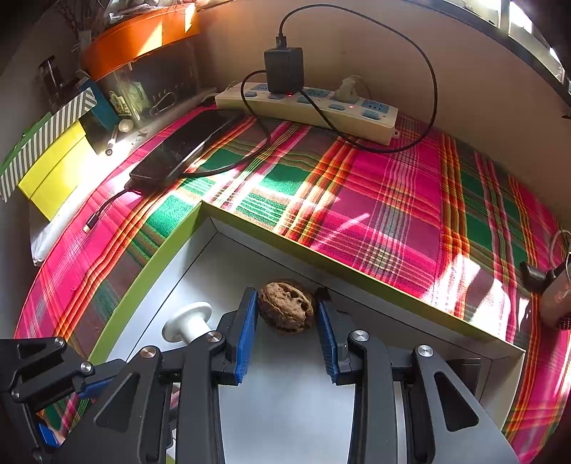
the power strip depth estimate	20.4 cm
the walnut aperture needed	2.7 cm
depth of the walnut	10.2 cm
